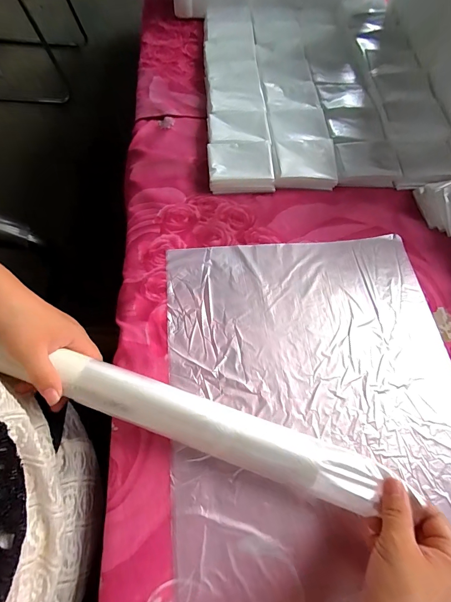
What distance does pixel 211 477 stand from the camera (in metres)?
0.30

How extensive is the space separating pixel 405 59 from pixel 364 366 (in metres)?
0.50

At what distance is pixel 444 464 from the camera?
31.5 cm

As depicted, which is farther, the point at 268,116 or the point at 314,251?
the point at 268,116

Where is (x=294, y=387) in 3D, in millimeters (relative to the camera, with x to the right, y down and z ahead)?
(72, 89, 337)

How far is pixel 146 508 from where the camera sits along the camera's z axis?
285mm

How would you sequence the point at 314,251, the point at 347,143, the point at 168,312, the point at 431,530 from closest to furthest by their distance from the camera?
the point at 431,530, the point at 168,312, the point at 314,251, the point at 347,143

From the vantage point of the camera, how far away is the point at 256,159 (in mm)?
422

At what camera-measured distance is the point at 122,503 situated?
28.8 cm

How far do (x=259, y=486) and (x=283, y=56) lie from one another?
0.62m

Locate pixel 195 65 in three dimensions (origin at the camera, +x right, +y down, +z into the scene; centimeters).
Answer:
(-5.2, -40.8, 54.1)

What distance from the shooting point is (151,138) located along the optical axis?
0.47m

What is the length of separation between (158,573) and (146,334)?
0.20 meters

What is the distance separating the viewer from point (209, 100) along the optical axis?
0.48m

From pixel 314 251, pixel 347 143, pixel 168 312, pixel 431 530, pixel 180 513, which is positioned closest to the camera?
pixel 431 530

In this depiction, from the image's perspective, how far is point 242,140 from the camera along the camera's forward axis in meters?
0.43

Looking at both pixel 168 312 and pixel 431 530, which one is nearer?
pixel 431 530

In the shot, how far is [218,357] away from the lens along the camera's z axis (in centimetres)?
34.5

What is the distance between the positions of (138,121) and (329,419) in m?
0.49

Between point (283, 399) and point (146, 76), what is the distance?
552mm

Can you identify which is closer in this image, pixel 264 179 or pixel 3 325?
pixel 3 325

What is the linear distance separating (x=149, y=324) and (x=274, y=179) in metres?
0.25

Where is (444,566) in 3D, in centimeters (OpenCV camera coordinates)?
(14.6, 17.7, 22.3)
